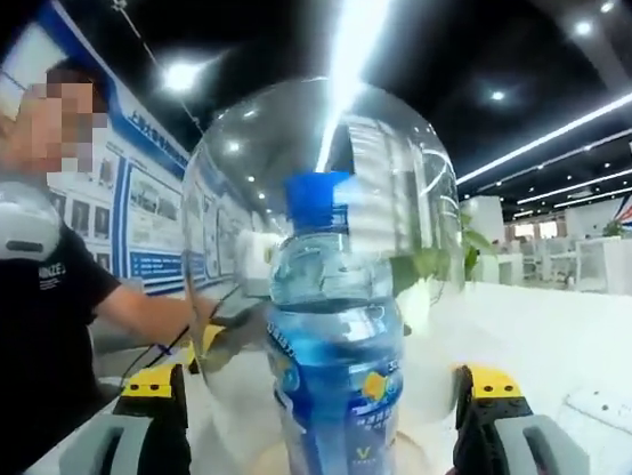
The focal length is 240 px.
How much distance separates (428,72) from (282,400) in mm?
2829

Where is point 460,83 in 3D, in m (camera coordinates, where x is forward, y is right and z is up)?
(1.920, 1.570, 1.742)

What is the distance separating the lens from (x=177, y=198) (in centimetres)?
259.6

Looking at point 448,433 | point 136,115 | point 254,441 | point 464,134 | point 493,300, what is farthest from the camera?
point 464,134

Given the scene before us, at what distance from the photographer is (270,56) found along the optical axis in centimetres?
181.3

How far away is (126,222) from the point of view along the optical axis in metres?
1.561

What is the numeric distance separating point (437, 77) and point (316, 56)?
4.224 ft

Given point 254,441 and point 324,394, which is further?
point 254,441

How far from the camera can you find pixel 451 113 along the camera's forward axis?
2.457 m

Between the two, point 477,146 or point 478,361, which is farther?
point 477,146

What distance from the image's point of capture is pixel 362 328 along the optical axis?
0.090 metres

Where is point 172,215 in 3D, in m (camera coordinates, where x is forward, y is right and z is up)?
(2.465, -1.673, 0.282)

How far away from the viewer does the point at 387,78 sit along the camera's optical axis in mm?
2104

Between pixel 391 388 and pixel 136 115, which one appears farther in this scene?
pixel 136 115

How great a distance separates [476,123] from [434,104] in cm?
75.0

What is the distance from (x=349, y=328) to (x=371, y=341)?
0.036ft

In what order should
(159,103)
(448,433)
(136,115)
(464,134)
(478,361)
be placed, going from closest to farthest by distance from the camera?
(448,433) < (478,361) < (136,115) < (159,103) < (464,134)

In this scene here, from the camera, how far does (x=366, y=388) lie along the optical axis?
0.085 meters

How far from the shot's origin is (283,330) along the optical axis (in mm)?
92

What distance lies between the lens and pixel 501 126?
7.723ft

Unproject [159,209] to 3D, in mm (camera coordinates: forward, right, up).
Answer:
(2145, -1649, 317)

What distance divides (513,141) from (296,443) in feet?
13.780

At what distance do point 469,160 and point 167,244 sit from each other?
4611 mm
